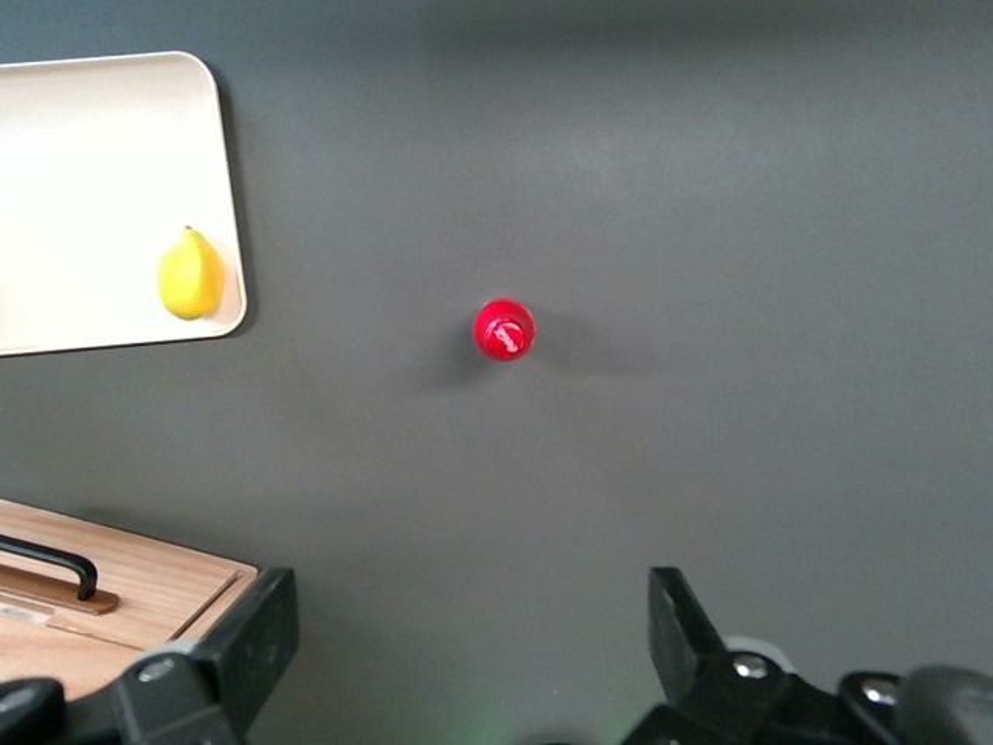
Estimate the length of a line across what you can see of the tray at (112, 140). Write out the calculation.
True span ~ 27.0 cm
Opposite edges: (101, 57), (124, 343)
Span in the image = sqrt((124 - 101)**2 + (343 - 57)**2) = 287 px
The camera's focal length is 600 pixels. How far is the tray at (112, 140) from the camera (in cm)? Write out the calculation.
Distance = focal length * true span / span in the image = 600 * 27.0 / 287 = 56.4 cm
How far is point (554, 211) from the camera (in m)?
0.58
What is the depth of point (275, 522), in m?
0.62
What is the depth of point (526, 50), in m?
0.57
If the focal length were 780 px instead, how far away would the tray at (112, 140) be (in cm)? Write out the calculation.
Distance = focal length * true span / span in the image = 780 * 27.0 / 287 = 73.4 cm
